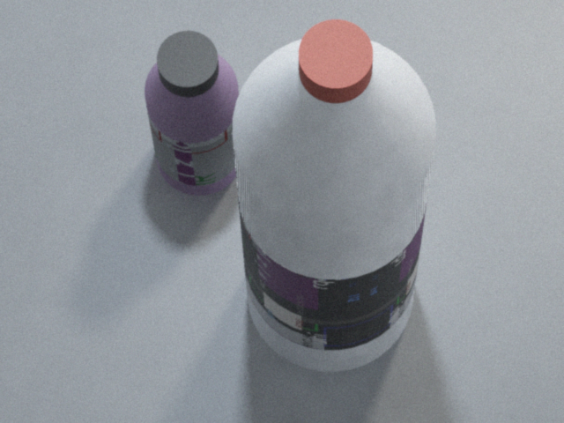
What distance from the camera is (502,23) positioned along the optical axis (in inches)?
48.82

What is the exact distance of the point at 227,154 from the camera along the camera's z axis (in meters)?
1.17

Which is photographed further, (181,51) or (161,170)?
(161,170)

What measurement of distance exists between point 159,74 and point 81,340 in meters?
0.17

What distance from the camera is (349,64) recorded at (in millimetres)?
894

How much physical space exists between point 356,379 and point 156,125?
0.17 m

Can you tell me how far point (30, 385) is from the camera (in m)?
1.17

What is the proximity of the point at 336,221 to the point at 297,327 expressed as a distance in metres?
0.17

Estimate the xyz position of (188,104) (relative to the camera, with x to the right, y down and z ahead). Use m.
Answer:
(-0.046, -0.053, 1.109)

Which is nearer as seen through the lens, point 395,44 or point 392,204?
point 392,204

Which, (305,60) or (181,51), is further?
(181,51)

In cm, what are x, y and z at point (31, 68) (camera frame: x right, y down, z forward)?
(-13.8, -7.9, 123.5)

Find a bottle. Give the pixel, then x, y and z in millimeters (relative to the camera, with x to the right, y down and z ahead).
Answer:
[332,195], at (21, -7, 944)

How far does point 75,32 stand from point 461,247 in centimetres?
24.5

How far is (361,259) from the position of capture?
1007 mm

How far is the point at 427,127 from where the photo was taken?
962mm

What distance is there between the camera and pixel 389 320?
1.12 m

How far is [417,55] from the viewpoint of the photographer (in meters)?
1.23
